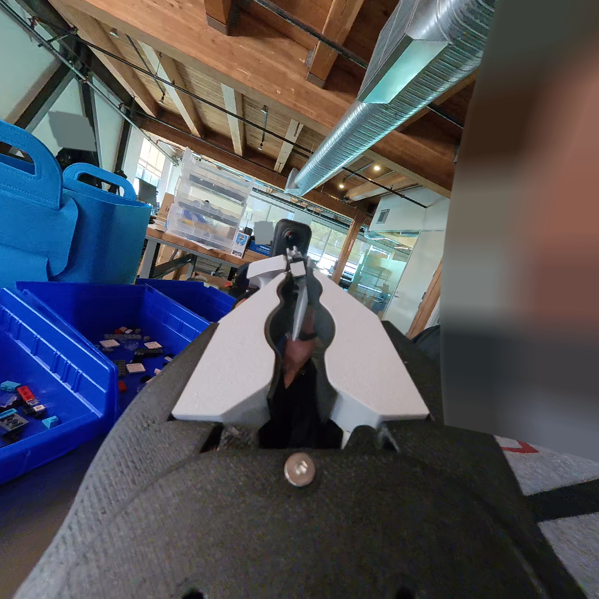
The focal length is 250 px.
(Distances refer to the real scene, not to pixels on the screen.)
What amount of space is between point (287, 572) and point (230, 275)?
4674 millimetres

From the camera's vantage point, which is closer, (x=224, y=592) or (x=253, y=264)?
(x=224, y=592)

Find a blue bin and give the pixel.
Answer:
(181,311)

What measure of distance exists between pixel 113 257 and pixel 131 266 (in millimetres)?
162

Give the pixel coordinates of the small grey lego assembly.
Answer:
(296, 270)

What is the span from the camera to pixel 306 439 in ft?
1.104

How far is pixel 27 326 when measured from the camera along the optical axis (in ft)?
1.092

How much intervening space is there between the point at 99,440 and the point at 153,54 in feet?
18.690

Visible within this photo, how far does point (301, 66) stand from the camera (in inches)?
124.19

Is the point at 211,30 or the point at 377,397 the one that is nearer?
the point at 377,397

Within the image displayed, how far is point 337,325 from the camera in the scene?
0.305 ft

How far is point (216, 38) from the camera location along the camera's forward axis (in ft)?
9.633

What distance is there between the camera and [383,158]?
3684 mm

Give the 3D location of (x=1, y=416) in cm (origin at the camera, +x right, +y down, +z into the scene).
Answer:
(-33.5, 13.2, 28.2)

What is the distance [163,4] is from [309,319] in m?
4.418

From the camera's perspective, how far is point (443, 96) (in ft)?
8.484

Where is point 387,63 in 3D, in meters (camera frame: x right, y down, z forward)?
(0.546, -1.473, 1.568)

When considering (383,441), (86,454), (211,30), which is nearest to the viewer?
(383,441)

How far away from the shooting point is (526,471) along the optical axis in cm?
20.6
